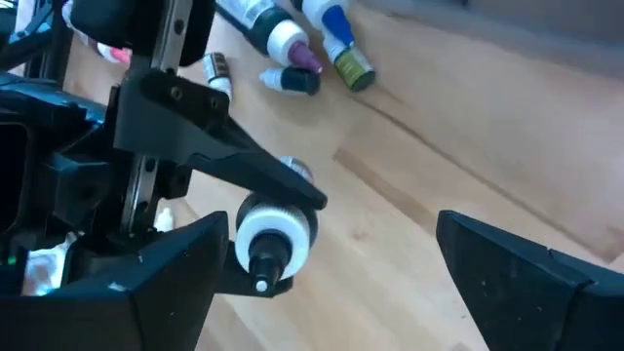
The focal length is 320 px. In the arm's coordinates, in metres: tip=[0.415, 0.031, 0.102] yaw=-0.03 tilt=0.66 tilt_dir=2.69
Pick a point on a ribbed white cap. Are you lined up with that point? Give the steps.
Ribbed white cap: pixel (278, 226)
Where the gripper would land, going straight down: (429, 190)
Gap right in the image: about -0.020 m
Gap up in the image: about 0.000 m
Image right, in the arm's axes = (cos(yaw), sin(yaw)) = (cos(-0.03), sin(-0.03)) = (1.000, -0.030)
Image up, in the arm's axes = (-sin(yaw), cos(yaw)) = (0.030, 1.000)
Move = gap right * image right + gap up * image up = -0.020 * (1.000, -0.030) + 0.000 * (0.030, 1.000) = (-0.020, 0.001) m
Target = tip + move = (0.415, 0.031) + (-0.020, 0.001) = (0.395, 0.032) m
Length of the move = sqrt((-0.020)^2 + 0.001^2) = 0.02002 m
Lined up (within 0.02 m)? 0.02002 >= 0.02, so no
